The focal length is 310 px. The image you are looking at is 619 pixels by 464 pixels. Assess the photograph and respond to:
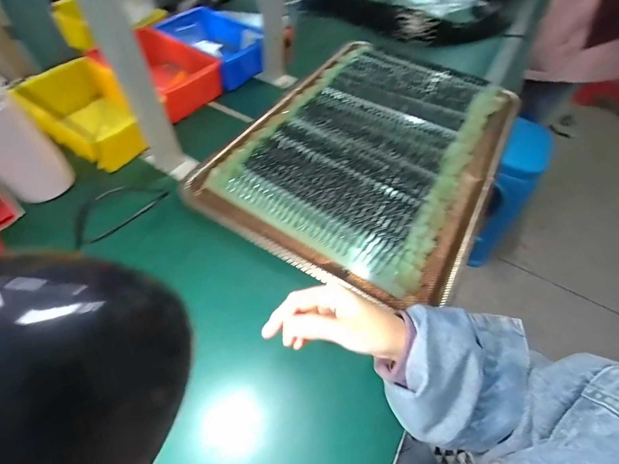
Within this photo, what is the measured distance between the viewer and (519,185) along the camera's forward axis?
101.4 cm

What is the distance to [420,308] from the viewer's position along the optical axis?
29.2 centimetres

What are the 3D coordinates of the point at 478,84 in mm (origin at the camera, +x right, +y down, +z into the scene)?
(328, -287, 605)

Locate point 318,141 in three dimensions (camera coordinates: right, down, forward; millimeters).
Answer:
(14, -142, 488)

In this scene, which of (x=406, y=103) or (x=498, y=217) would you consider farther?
(x=498, y=217)

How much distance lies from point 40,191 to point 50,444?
44.2cm

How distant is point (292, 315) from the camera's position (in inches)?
10.63

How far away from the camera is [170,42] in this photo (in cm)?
56.9

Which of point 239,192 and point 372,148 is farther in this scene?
point 372,148

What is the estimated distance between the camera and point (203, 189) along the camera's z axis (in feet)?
1.467

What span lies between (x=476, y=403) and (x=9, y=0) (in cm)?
81.6

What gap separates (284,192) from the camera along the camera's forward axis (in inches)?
16.90

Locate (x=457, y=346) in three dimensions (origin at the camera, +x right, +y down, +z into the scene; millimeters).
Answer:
(127, 98, 267)

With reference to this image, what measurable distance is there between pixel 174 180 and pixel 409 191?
33.7 cm

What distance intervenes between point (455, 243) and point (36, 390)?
43.0 cm

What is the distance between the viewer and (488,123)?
58.6cm

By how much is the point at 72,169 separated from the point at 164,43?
28.8 centimetres

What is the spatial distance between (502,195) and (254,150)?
0.966m

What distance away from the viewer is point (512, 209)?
1117mm

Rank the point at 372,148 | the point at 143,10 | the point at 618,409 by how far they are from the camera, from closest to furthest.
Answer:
the point at 618,409 → the point at 372,148 → the point at 143,10

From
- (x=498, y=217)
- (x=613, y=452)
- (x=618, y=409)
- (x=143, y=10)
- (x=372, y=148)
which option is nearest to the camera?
(x=613, y=452)

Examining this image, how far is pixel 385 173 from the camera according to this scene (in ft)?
1.512

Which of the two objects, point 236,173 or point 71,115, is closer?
point 236,173
